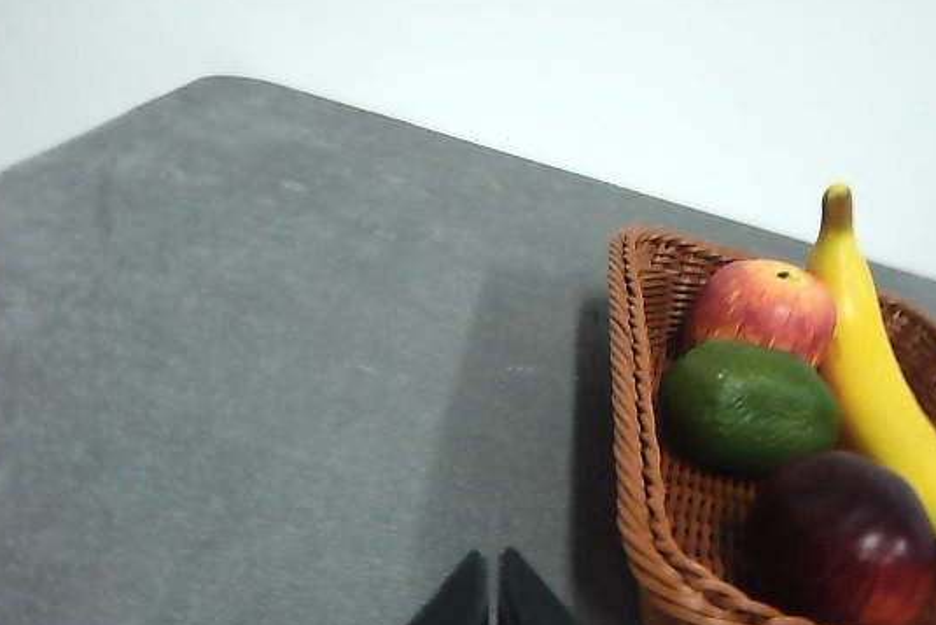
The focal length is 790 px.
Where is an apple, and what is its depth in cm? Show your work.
Position in the image: (767, 307)
Opposite edges: (696, 296), (834, 319)
Apparent size = √((834 − 696)² + (319 − 296)²) = 140 px
True size ≈ 6.5 cm
Distance from the camera = focal length × true size ÷ apparent size = 790 × 6.5 ÷ 140 = 36.7 cm
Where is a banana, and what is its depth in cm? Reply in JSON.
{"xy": [886, 382], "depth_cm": 37.7}
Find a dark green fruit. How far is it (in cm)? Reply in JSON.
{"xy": [747, 403], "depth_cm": 32.7}
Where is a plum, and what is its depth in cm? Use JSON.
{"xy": [849, 538], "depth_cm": 26.0}
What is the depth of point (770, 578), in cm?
29.1
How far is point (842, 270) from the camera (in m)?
0.40
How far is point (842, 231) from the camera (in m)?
0.41
